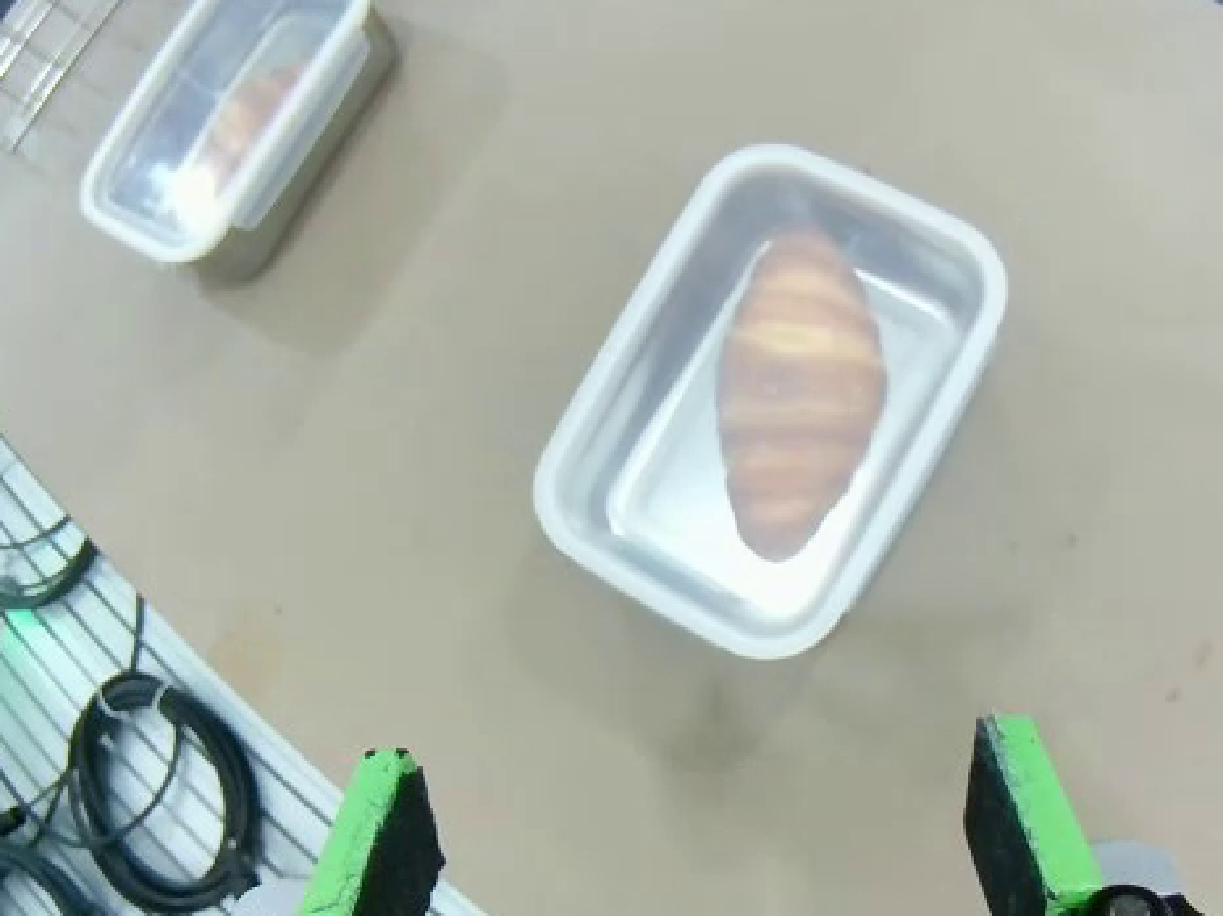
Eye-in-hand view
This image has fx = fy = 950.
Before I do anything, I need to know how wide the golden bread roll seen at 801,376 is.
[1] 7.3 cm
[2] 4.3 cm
1
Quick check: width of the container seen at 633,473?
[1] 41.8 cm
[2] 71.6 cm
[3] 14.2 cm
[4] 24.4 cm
3
